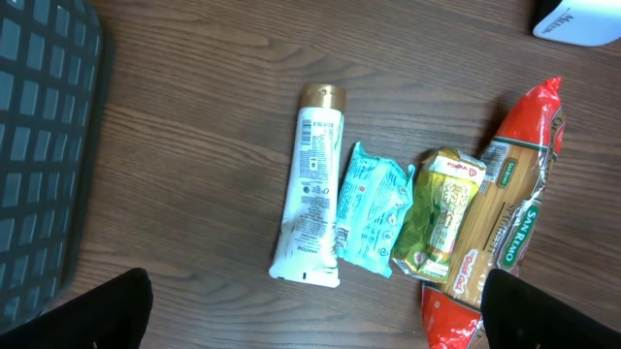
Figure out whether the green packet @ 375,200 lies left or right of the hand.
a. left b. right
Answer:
b
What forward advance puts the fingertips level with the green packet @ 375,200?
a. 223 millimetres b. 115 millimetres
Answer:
a
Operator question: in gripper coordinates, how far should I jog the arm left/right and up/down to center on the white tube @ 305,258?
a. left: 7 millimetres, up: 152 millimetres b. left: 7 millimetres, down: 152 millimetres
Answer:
b
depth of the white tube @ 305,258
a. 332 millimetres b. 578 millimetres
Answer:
a
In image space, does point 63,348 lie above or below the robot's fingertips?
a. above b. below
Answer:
b
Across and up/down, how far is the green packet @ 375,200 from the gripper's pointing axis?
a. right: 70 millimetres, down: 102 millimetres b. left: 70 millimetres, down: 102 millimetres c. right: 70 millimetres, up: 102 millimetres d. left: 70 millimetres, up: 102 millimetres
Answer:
a
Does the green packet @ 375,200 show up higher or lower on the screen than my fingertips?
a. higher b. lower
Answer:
a
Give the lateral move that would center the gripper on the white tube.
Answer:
Left: 7 millimetres.
